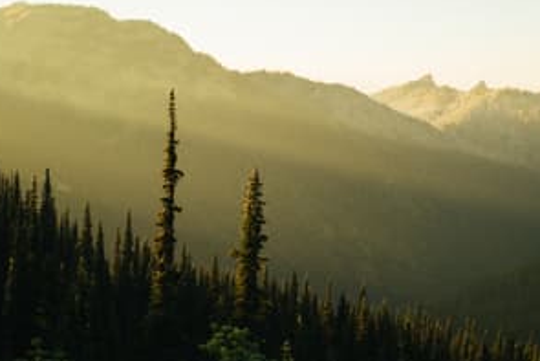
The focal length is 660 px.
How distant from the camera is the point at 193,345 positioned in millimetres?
77242

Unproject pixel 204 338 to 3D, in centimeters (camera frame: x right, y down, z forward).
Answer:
(-761, 1868, 8049)

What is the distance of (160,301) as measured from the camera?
55.1m

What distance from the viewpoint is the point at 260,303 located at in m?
53.2

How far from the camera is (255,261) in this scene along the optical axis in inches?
2067

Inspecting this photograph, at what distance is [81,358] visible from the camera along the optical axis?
254 feet

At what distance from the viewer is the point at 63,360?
23075 mm

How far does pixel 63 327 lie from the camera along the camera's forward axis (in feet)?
260

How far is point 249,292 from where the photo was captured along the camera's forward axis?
52229mm

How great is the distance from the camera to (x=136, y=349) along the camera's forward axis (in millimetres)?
73214

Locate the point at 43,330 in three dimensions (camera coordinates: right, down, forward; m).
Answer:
(-27.03, 18.02, 83.15)
